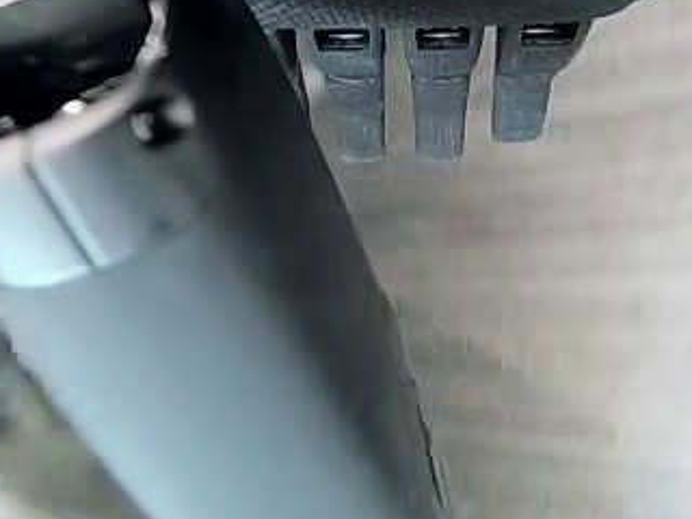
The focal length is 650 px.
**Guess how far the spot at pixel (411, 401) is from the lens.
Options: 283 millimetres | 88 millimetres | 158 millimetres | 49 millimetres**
88 millimetres

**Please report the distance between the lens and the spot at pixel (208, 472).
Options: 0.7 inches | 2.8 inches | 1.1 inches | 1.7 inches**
2.8 inches

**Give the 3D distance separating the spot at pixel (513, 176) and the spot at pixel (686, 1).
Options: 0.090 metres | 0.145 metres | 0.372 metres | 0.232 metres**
0.232 metres

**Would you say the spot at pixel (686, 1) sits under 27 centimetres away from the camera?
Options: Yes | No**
No

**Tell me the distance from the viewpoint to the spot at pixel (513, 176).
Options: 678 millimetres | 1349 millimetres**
678 millimetres

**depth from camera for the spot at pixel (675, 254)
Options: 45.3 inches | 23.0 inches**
23.0 inches

